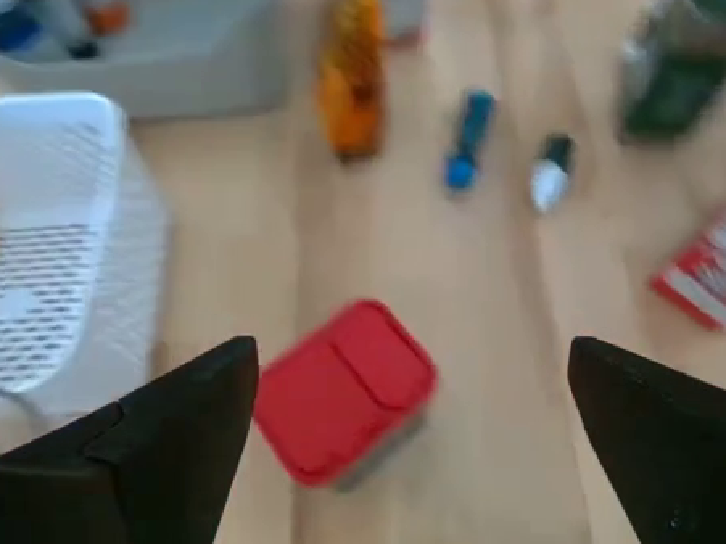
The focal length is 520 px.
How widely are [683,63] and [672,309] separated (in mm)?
128

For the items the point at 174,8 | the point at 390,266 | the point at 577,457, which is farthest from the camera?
the point at 174,8

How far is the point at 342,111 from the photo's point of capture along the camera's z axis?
293 mm

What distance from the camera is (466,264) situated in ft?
0.972

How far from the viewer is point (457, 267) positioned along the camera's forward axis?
296 millimetres

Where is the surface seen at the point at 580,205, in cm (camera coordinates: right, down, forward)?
(12.9, -4.0, 30.8)

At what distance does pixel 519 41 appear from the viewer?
368mm

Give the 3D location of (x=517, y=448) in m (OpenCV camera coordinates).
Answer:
(0.076, 0.086, 0.253)

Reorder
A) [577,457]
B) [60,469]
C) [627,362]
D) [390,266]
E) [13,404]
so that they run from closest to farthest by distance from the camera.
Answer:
1. [60,469]
2. [627,362]
3. [13,404]
4. [577,457]
5. [390,266]

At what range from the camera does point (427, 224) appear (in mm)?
309

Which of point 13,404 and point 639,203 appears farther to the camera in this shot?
point 639,203

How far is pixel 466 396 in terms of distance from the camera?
0.265m

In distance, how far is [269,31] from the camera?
305mm

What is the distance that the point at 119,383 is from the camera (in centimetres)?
25.7

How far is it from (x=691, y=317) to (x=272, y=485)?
0.234 metres

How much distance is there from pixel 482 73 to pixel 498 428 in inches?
9.34

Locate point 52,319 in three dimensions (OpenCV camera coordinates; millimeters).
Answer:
(-177, 27, 296)

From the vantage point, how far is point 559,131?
1.089ft

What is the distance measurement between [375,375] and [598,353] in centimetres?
10.6

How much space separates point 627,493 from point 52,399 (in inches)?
8.21

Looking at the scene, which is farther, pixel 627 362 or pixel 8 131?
pixel 8 131

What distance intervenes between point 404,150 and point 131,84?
0.175 meters

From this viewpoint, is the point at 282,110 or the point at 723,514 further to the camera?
the point at 282,110
